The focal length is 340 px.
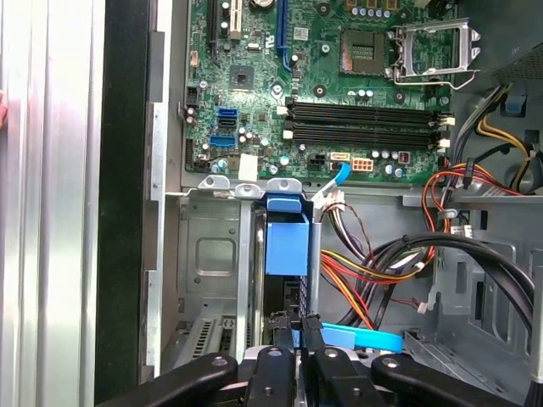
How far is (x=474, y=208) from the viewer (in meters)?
0.279

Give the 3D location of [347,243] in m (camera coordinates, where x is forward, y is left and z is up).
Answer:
(0.297, -0.067, -0.032)

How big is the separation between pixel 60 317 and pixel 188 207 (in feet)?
0.529

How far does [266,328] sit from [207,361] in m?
0.071

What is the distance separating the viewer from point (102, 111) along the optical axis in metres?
0.145

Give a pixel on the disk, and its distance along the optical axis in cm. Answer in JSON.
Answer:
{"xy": [287, 241], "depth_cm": 16.8}

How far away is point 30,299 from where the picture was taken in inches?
12.36

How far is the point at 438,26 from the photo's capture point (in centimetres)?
30.5

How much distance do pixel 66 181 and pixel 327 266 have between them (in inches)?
9.99

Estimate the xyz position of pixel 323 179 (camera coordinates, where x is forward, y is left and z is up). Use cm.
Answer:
(32.0, -5.0, 2.7)

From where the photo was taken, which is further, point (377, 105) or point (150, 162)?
point (377, 105)

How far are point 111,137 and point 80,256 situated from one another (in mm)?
219

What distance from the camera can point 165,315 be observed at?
9.90 inches

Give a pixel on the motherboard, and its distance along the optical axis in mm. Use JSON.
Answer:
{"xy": [322, 76], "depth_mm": 311}

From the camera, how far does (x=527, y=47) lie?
241 mm

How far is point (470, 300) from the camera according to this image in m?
0.279

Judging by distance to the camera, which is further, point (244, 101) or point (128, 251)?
point (244, 101)

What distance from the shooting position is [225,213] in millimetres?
321

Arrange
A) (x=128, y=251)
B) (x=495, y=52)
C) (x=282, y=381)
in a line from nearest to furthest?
(x=282, y=381) → (x=128, y=251) → (x=495, y=52)
